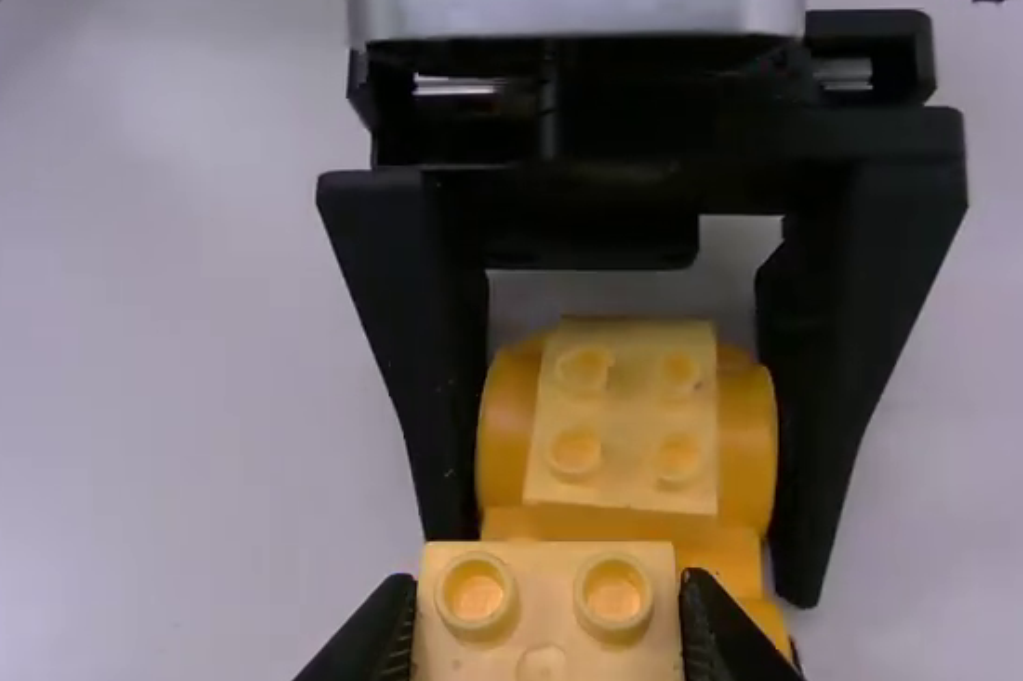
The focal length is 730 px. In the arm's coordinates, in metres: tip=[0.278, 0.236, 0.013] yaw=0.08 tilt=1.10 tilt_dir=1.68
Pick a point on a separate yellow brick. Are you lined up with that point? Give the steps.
Separate yellow brick: pixel (542, 644)
Where the gripper would land if lowered vertically: (545, 612)
Error right in the image ≈ 0.001 m
Error up in the image ≈ -0.006 m
Image right, in the arm's axes = (cos(yaw), sin(yaw)) = (cos(0.08), sin(0.08)) = (0.997, 0.080)
Image up, in the arm's axes = (-sin(yaw), cos(yaw)) = (-0.080, 0.997)
Move = error right × image right + error up × image up = 0.001 × (0.997, 0.080) + (-0.006) × (-0.080, 0.997) = (0.001, -0.006) m
New position = tip + move = (0.278, 0.236) + (0.001, -0.006) = (0.279, 0.230) m
Length of the move = √(0.001² + (-0.006)²) = 0.006 m
Lined up (within 0.02 m)? 0.006 < 0.02, so yes
